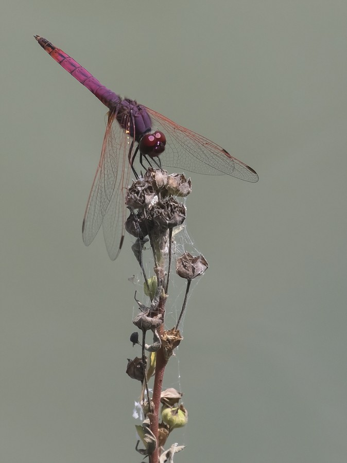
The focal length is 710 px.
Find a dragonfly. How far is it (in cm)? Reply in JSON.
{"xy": [142, 144], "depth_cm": 15.2}
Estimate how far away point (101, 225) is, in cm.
14.2
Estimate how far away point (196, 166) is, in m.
0.166
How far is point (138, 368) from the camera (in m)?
0.123
